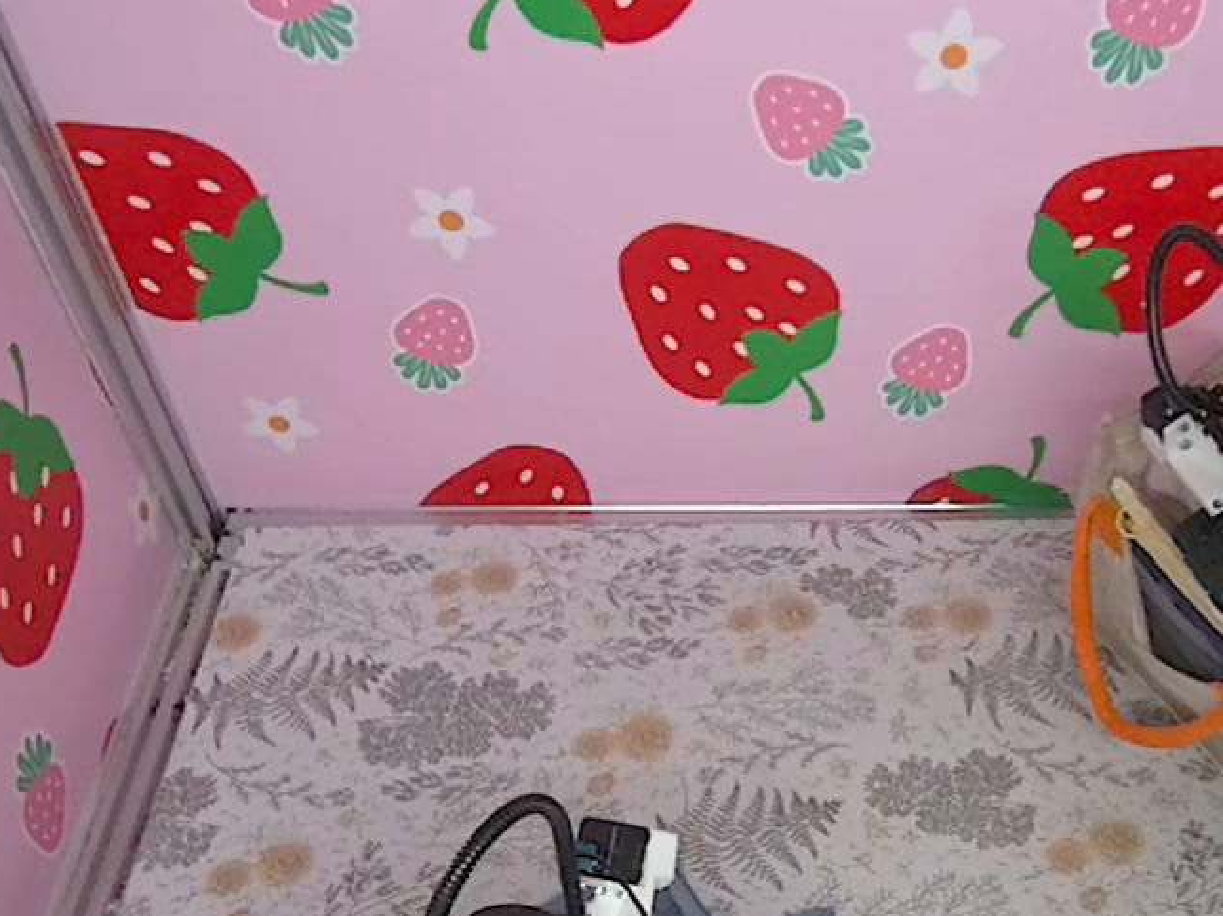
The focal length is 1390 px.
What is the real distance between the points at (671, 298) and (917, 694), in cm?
37.4
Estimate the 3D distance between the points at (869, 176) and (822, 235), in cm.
6.2
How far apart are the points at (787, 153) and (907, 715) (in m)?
0.435
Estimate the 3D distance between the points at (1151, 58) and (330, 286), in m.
0.639
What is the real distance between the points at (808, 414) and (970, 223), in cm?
21.7
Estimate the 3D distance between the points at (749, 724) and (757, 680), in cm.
4.0
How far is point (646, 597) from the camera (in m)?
1.183
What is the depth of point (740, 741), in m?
1.087
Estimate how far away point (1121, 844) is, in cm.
102.5
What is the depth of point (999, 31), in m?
0.945
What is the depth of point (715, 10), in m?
0.928
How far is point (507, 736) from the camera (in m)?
1.089
